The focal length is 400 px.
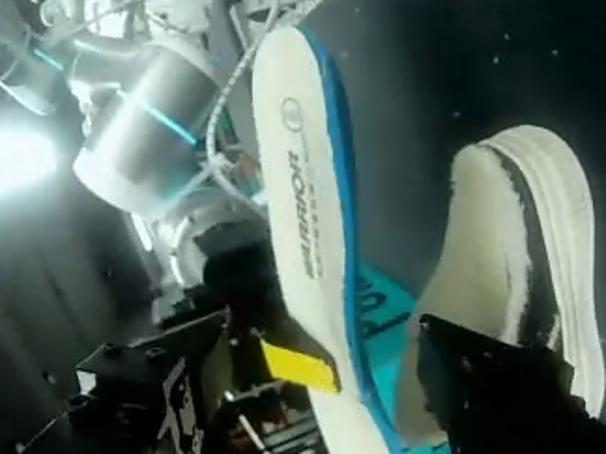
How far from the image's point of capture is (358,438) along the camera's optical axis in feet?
0.564

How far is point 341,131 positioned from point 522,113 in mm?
155

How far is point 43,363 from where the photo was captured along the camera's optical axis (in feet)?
9.489

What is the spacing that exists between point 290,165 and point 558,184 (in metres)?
0.141

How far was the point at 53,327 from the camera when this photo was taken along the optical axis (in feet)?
10.808

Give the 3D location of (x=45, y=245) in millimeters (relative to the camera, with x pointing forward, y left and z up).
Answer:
(3698, 2828, -284)

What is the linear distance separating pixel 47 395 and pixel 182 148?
140.60 inches

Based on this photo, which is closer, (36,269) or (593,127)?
(593,127)

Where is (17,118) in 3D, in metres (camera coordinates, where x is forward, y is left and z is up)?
(3.531, 3.283, 1.118)

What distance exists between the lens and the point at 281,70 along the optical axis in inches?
4.84

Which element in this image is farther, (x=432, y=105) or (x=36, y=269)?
(x=36, y=269)

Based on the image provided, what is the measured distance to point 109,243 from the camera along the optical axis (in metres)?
5.580

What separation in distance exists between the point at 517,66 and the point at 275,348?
7.86 inches

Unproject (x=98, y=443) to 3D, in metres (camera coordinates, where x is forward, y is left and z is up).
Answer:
(0.062, 0.040, -0.044)

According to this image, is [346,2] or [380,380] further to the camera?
[380,380]

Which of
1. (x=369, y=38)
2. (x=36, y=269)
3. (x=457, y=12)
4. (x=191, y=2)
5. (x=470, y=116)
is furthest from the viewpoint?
(x=191, y=2)

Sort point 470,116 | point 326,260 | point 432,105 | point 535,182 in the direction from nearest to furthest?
point 326,260 < point 535,182 < point 470,116 < point 432,105

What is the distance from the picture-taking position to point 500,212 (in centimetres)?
19.2

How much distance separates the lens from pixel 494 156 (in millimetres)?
184

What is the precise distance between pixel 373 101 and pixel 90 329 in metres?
4.649

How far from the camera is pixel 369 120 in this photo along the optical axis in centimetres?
42.2

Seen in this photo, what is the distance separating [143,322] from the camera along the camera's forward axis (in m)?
5.592

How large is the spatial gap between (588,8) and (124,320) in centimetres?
592.1
